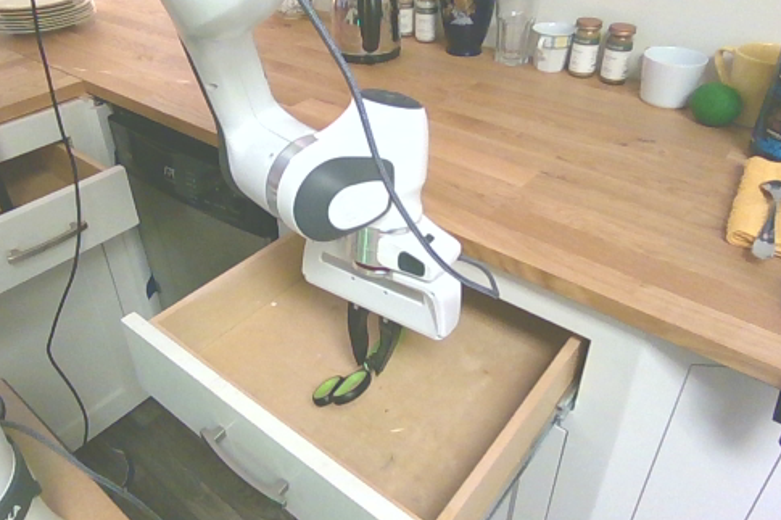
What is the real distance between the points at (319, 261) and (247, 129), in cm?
20.0
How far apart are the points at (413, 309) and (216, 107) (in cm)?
29.8
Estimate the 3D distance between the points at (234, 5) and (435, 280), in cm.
34.8
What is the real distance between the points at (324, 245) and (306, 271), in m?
0.053
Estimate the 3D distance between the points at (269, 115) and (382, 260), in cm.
18.9
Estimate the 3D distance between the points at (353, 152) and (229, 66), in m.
0.137
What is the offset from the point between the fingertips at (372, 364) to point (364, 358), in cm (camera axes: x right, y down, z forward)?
-1.0, -0.9, -0.3
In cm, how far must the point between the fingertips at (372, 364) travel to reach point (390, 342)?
5.6
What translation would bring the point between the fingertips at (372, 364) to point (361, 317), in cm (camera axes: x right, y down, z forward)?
-1.4, -6.5, -3.5
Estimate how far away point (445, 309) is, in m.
0.648
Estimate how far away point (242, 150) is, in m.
0.611
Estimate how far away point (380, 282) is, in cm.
69.4
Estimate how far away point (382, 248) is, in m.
0.642
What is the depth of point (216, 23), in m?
0.440
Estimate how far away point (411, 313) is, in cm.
67.8
